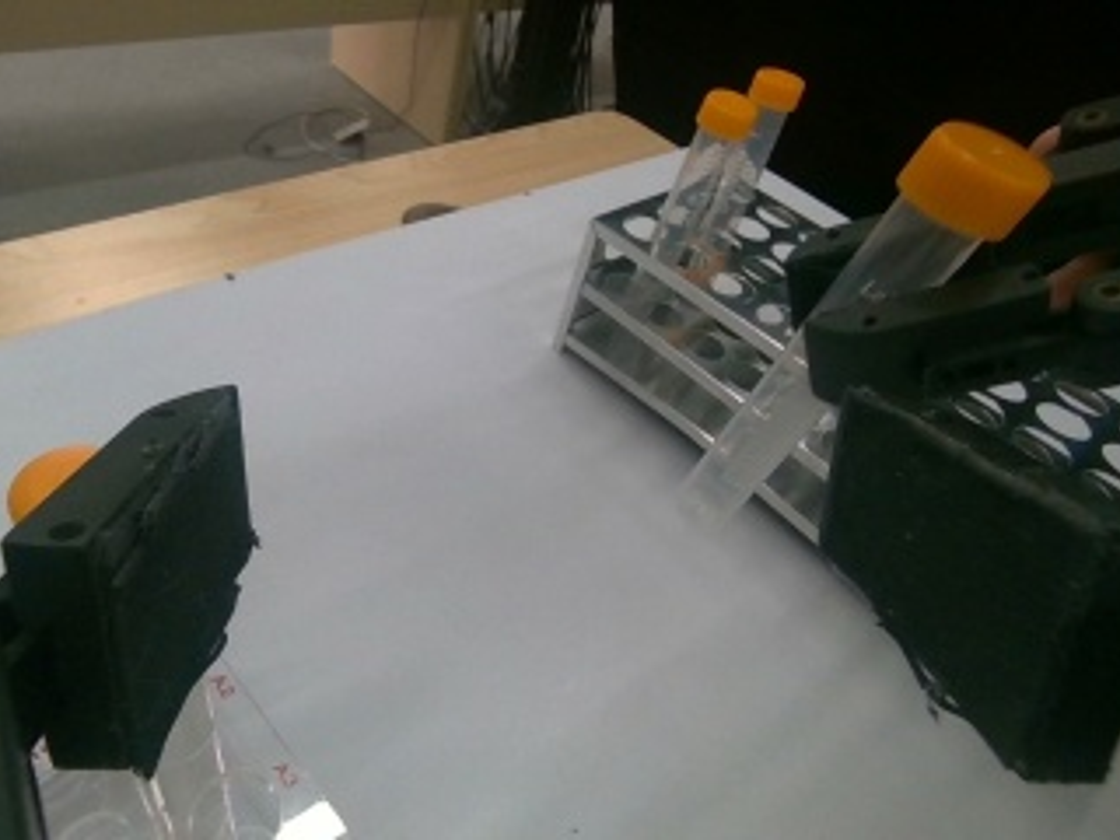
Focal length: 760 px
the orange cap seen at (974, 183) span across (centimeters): 2.0
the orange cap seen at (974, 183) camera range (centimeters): 12.5
